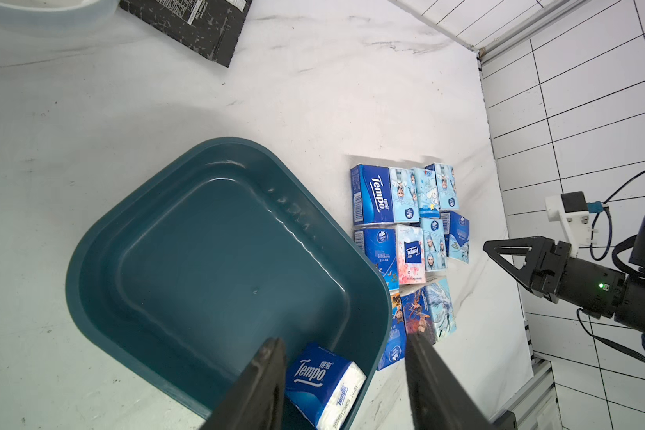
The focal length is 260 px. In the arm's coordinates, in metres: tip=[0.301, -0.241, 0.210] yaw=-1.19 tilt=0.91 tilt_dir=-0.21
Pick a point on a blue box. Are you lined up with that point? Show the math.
Blue box: at (210, 244)
Going straight down, the gripper lands at: (219, 298)
Gap right in the picture ≈ -0.013 m
Gap up in the picture ≈ 0.045 m
Picture right, in the arm's axes = (cos(yaw), sin(yaw)) = (cos(-1.19), sin(-1.19)) = (0.372, -0.928)
Picture up, in the arm's axes = (-sin(yaw), cos(yaw)) = (0.928, 0.372)
Move = gap right * picture right + gap up * picture up = -0.013 * (0.372, -0.928) + 0.045 * (0.928, 0.372) = (0.037, 0.029) m
Goal = tip + move = (0.301, -0.241) + (0.037, 0.029) = (0.338, -0.212) m
Length of the move = sqrt(0.037^2 + 0.029^2) = 0.047 m
Lined up (within 0.02 m)? 0.047 >= 0.02, so no
